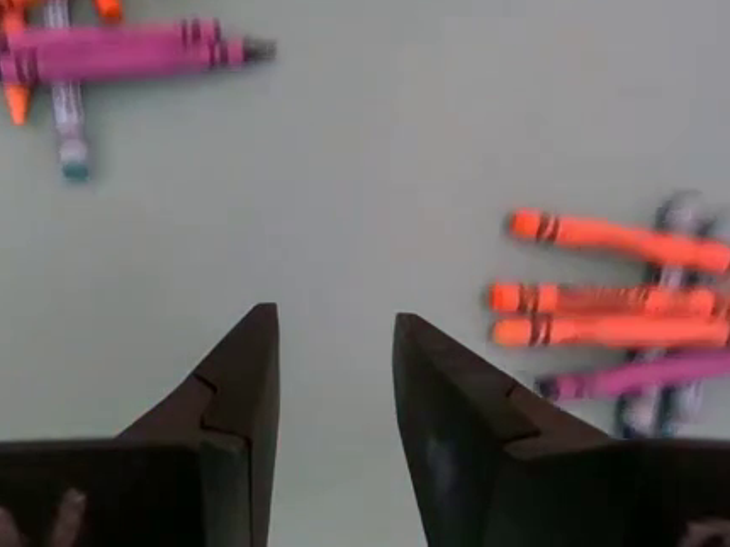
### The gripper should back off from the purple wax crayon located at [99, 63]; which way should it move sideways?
right

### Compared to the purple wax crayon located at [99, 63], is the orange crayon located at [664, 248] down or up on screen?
down

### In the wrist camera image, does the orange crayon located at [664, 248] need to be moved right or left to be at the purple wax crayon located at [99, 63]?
left

